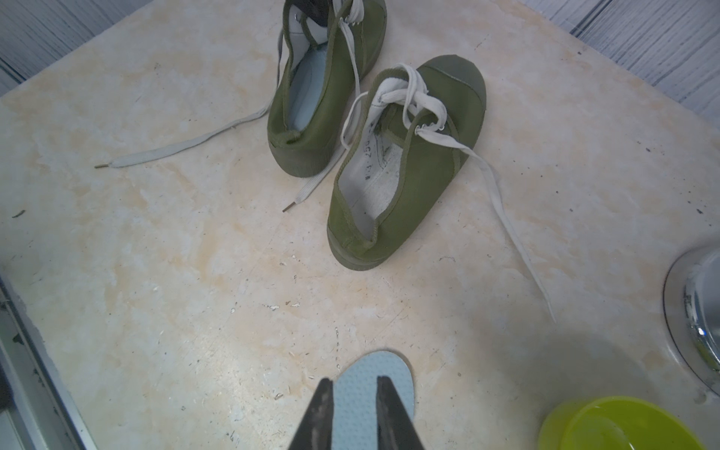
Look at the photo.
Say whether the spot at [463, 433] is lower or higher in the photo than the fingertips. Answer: lower
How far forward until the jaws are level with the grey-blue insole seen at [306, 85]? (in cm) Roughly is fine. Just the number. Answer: 26
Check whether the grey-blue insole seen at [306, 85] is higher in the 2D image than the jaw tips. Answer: yes
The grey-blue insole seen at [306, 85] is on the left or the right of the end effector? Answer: left
